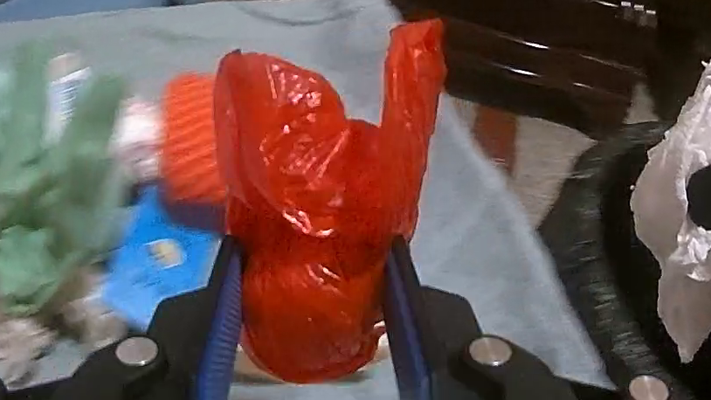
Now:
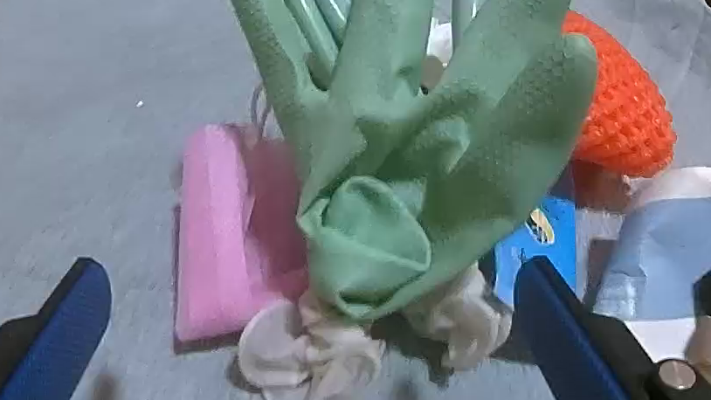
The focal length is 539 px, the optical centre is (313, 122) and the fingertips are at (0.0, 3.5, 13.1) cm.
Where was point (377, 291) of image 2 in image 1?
[23, 296]
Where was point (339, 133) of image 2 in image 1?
out of view
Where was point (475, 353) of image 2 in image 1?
[98, 339]
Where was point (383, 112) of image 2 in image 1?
[12, 189]
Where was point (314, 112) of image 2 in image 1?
out of view
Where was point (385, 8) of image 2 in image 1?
[21, 121]
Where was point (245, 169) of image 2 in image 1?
out of view
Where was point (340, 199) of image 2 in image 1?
[0, 242]
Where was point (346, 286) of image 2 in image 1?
[6, 295]
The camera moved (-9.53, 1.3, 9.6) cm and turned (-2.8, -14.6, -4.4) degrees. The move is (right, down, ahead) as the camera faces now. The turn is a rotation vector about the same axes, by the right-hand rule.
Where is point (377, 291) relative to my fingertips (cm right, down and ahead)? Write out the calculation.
In image 1: (23, 296)
Lens distortion: too large to triangulate
Estimated depth ≈ 14.1 cm
Right of the camera ≈ 1.8 cm
Down from the camera ≈ 4.6 cm
Offset = (right, down, depth) - fingertips = (1.8, 4.6, 14.1) - (0.0, 3.5, 13.1) = (1.8, 1.1, 1.0) cm
Between the fingers? maybe
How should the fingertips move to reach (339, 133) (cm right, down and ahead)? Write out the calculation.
In image 1: out of view, so can't triangulate
Estimated depth ≈ 14.6 cm
Right of the camera = (x - centre x) * depth / focal length = (339 - 313) * 14.6 / 539 = 0.7 cm
Down from the camera = (y - centre y) * depth / focal length = (133 - 122) * 14.6 / 539 = 0.3 cm
Offset = (right, down, depth) - fingertips = (0.7, 0.3, 14.6) - (0.0, 3.5, 13.1) = (0.7, -3.2, 1.5) cm
Between the fingers? no
